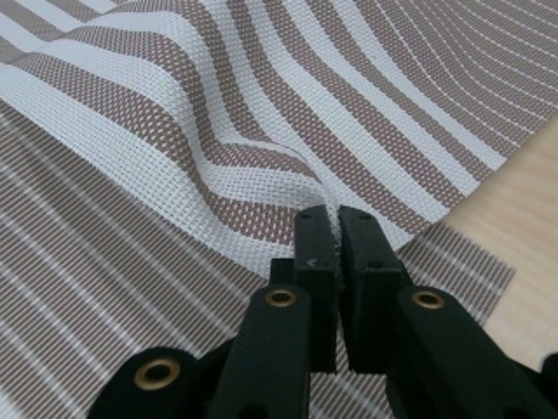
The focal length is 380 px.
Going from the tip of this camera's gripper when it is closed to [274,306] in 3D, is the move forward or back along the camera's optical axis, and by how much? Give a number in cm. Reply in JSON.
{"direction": "back", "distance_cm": 4.3}

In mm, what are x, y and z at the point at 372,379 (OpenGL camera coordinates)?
(33, -60, -132)

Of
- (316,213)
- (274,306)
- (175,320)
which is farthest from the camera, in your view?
(175,320)

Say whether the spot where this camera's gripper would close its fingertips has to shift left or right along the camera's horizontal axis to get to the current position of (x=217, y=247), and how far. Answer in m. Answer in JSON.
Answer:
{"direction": "left", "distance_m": 0.032}

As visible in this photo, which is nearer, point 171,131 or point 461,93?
point 171,131

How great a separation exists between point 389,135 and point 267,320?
13.6 centimetres

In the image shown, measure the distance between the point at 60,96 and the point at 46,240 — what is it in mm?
61

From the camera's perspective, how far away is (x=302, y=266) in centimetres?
7.7

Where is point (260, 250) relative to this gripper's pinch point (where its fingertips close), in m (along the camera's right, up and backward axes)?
(-0.019, -0.006, -0.007)

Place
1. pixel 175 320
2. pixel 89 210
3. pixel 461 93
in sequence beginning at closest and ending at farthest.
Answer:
pixel 175 320 → pixel 89 210 → pixel 461 93

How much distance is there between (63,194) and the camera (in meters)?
0.170

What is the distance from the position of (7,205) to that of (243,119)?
0.109 m

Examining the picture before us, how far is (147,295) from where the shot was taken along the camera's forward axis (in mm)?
150

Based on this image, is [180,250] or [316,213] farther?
[180,250]

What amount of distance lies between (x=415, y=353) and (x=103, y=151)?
105 mm

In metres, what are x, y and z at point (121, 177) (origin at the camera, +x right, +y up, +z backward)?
(-0.048, 0.010, -0.117)

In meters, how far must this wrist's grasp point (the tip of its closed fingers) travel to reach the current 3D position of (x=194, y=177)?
0.045

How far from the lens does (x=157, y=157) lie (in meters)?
0.117

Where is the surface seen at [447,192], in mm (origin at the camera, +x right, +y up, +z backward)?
(75, 7, -165)

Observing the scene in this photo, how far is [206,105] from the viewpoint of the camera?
0.148m

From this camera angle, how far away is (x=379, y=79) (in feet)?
0.626

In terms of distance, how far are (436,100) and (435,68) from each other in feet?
0.068

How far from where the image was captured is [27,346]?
0.143 m

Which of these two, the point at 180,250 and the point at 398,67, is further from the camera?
the point at 398,67

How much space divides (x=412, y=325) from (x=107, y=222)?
0.139 metres

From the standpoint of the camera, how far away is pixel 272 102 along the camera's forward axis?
180 mm

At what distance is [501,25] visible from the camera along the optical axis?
22.5cm
